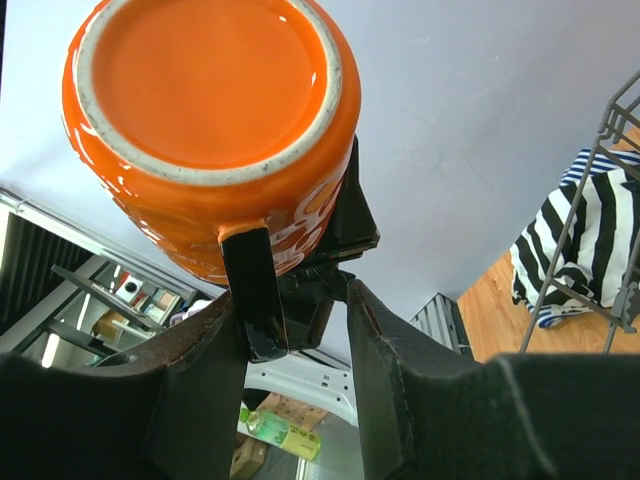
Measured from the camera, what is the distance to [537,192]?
67.8 centimetres

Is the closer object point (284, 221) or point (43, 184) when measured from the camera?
point (284, 221)

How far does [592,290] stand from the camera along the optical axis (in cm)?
44.8

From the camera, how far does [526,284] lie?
0.52 metres

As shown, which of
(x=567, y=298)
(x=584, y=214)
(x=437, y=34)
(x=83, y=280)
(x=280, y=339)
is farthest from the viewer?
(x=83, y=280)

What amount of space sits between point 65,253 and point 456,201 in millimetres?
4175

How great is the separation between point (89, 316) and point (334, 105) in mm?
4670

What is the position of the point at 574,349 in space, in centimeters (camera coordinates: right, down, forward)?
(31.1, 13.5, 46.4)

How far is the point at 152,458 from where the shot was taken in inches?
2.48

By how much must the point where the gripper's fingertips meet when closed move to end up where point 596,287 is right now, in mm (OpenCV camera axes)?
(333, 39, 300)

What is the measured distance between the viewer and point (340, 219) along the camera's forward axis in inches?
7.55

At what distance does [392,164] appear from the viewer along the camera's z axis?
2.255 ft

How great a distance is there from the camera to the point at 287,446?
3.018 ft

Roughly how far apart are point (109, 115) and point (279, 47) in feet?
0.15

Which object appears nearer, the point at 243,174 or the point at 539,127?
the point at 243,174

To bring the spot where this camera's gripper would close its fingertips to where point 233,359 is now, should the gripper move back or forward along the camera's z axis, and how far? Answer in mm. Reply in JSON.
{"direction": "back", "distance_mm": 38}

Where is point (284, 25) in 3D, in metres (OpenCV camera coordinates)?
(-0.009, -0.058, 0.105)

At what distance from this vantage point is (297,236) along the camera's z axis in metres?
0.13

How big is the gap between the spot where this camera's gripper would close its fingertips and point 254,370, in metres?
0.43

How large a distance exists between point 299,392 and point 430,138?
45.4cm

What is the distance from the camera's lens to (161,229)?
0.11m

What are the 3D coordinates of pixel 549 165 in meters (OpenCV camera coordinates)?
(0.394, -0.122, 0.653)

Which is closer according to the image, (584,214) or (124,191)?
(124,191)

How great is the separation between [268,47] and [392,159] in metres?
0.60

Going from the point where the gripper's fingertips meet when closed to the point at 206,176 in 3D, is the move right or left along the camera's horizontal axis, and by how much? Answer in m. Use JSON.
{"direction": "left", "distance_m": 0.019}

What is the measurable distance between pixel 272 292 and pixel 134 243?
0.83 m

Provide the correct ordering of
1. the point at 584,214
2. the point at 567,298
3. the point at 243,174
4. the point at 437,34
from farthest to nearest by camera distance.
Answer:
the point at 437,34
the point at 584,214
the point at 567,298
the point at 243,174
